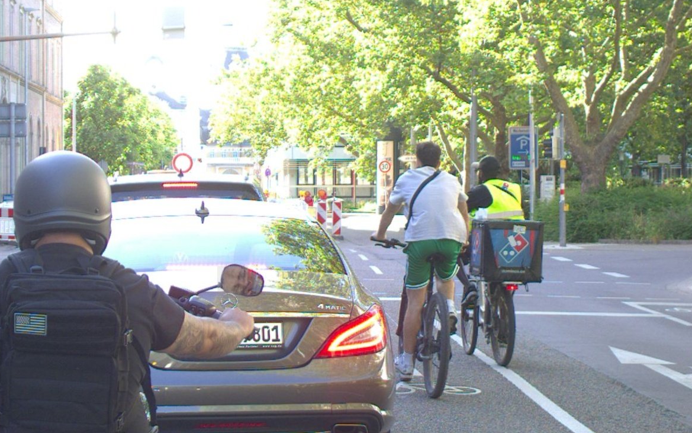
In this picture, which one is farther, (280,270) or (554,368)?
(554,368)

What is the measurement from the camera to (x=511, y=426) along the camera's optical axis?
513 inches

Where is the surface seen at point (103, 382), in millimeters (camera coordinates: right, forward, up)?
(-585, 4874, -399)

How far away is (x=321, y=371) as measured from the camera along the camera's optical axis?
9.45 meters

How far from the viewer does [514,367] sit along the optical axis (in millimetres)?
17147

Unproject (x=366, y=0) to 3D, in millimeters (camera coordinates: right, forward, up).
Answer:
(755, 75135, 7932)

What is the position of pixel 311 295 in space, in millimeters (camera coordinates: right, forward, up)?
(-165, 9774, -380)

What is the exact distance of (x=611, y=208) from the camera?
55.9 meters

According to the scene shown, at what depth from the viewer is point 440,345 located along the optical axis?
14722 millimetres

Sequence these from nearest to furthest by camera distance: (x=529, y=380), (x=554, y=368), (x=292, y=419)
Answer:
(x=292, y=419)
(x=529, y=380)
(x=554, y=368)

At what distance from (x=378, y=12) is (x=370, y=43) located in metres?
1.21

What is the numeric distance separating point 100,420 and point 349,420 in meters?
4.76

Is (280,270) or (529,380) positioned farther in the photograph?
(529,380)

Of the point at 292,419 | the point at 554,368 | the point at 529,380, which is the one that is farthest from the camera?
the point at 554,368

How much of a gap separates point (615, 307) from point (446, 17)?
43.6m

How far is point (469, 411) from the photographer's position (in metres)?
13.8

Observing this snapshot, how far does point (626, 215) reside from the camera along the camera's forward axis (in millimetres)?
55049

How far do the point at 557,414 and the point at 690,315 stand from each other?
1198cm

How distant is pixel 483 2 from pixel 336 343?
49.3 metres

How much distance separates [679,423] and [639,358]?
17.6ft

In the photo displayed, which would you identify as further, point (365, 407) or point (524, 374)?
point (524, 374)

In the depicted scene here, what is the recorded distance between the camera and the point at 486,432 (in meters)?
12.7

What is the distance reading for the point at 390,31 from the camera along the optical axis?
72039mm
